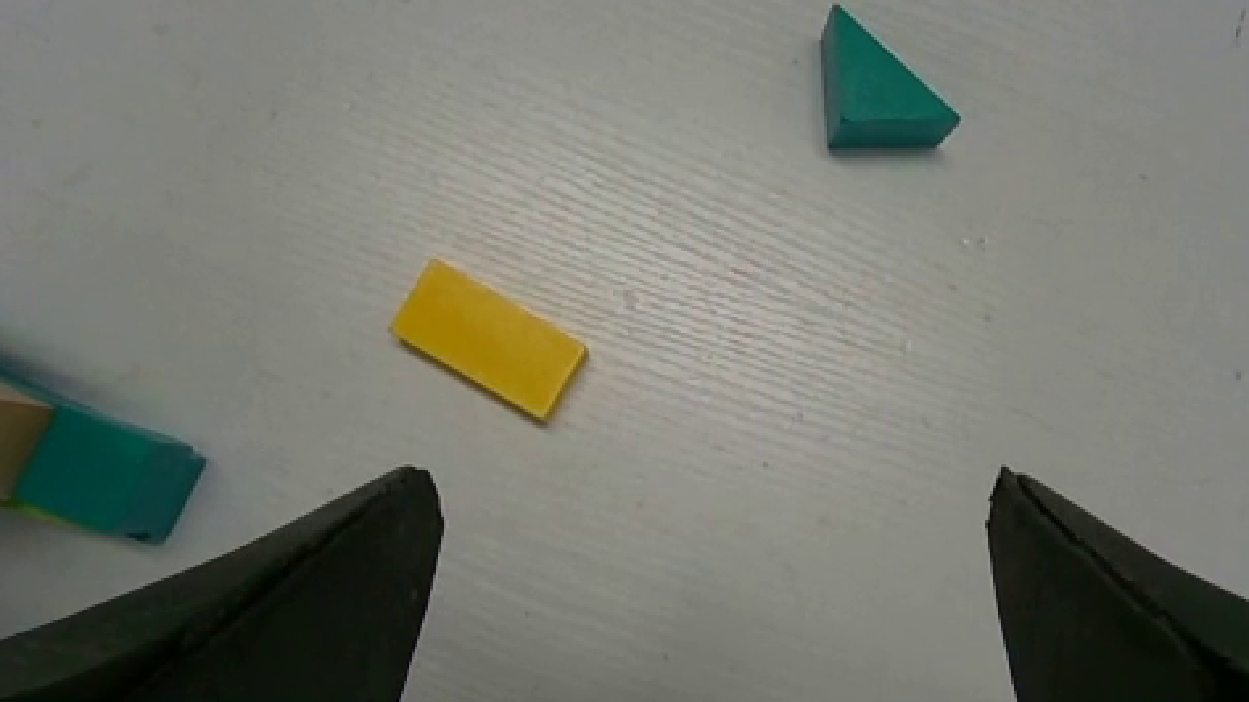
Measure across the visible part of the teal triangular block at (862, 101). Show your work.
Actual span ≈ 3.0 cm
Edges: (828, 139), (899, 62)
Span in the image = √((899 - 828)² + (139 - 62)²) = 105 px
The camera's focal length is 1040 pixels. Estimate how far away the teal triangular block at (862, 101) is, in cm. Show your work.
Depth = focal length · actual span / span in the image = 1040 · 3.0 / 105 = 29.7 cm
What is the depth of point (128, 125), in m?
0.294
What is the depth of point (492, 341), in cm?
28.8
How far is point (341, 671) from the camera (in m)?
0.116
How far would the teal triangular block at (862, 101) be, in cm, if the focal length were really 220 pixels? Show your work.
Depth = focal length · actual span / span in the image = 220 · 3.0 / 105 = 6.3 cm
